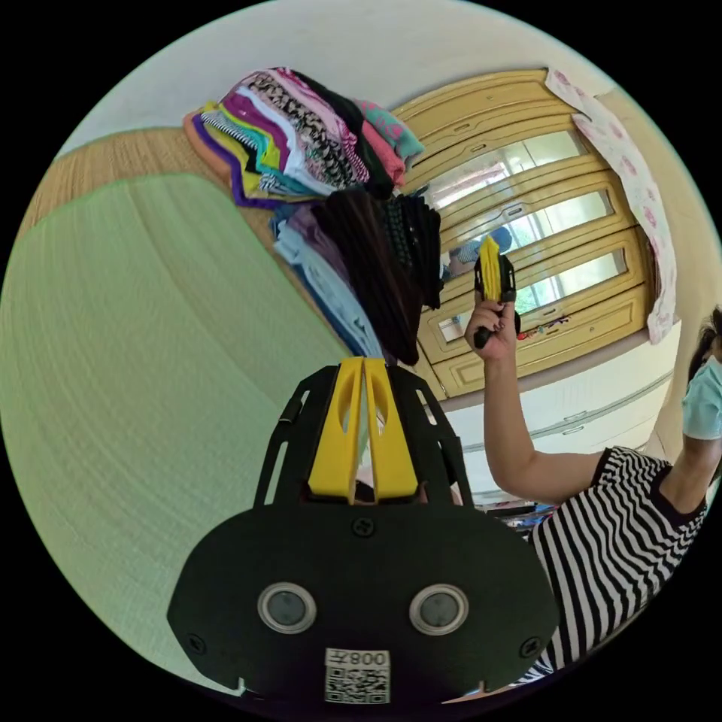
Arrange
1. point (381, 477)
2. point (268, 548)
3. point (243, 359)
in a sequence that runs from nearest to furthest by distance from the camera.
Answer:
point (268, 548)
point (381, 477)
point (243, 359)

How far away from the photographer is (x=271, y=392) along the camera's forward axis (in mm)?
350

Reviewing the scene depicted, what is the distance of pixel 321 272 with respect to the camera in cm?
44.2

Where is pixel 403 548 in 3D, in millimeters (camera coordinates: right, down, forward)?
(10, 46, 42)

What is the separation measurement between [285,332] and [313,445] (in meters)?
0.379

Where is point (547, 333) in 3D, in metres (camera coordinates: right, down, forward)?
(1.308, -0.247, 1.153)

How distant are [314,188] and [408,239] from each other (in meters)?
0.413

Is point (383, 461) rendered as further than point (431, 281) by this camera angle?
No

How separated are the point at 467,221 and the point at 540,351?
1059mm

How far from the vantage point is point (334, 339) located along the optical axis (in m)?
0.526

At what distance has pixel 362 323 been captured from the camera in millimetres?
506

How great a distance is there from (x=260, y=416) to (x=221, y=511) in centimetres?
16.4

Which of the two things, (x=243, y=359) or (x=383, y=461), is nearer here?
(x=383, y=461)

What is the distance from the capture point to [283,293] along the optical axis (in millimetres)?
432

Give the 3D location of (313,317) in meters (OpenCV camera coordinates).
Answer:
(-0.117, -0.121, 0.490)

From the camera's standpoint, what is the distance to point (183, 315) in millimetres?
252

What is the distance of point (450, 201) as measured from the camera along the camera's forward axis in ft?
2.997

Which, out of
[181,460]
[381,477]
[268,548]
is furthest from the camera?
[181,460]

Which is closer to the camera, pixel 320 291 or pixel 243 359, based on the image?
pixel 243 359

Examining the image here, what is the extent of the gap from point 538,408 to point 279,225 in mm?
2070

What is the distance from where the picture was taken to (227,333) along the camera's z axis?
0.309 meters

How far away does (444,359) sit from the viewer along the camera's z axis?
5.107ft

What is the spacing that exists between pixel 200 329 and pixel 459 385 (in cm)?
176.0
